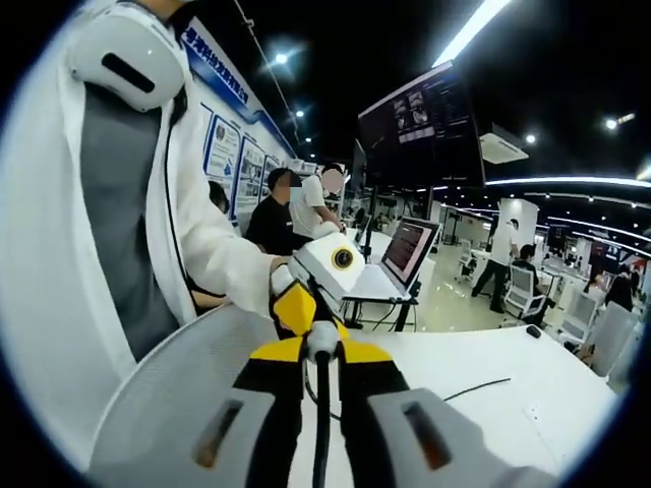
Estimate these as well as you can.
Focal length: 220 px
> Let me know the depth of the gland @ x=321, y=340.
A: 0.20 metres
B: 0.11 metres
B
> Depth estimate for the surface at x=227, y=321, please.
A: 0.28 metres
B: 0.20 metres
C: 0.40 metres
A
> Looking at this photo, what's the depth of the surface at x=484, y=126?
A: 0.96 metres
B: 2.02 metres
B
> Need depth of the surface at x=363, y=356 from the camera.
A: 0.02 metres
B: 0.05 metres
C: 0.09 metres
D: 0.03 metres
C
